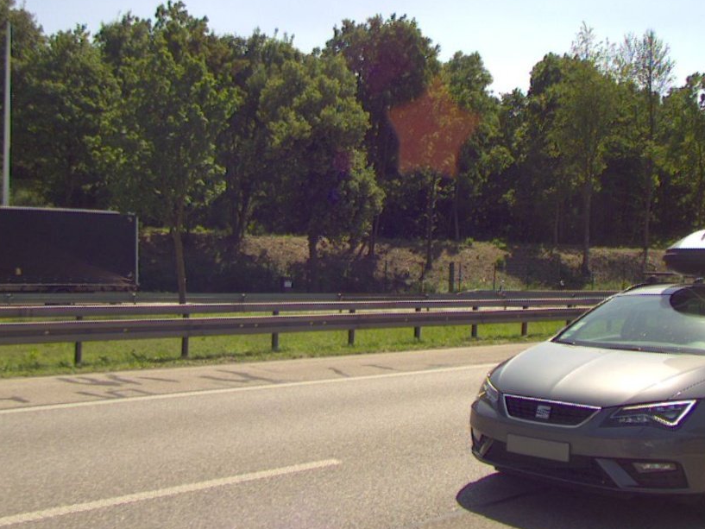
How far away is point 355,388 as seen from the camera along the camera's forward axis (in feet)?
36.0

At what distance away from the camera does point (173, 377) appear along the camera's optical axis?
11847 mm

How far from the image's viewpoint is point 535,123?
234ft

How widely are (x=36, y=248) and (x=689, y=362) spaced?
31.4 meters

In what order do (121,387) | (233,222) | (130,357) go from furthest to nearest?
1. (233,222)
2. (130,357)
3. (121,387)

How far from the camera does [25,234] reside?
107ft

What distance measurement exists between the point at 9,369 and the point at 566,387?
883cm

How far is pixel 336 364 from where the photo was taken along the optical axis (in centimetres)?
1392

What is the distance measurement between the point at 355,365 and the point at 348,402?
412cm

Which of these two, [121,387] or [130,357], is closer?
[121,387]

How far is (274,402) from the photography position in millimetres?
9645

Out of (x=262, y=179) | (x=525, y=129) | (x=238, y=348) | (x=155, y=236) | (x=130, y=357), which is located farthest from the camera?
(x=525, y=129)

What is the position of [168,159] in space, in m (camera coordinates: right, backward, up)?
(-4.93, -22.69, 2.71)

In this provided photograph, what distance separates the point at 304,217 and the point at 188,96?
23.5m

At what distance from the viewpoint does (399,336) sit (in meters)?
18.2

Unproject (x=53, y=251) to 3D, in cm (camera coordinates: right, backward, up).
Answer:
(-1184, -3326, 48)

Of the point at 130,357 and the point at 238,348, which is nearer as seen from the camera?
the point at 130,357

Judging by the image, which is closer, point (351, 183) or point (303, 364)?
point (303, 364)

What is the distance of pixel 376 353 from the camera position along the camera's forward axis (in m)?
16.1

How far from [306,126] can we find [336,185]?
334 cm

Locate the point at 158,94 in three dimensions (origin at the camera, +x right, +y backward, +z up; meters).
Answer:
(-5.33, -23.20, 4.47)

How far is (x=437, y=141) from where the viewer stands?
182 feet

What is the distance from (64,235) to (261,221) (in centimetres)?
3573
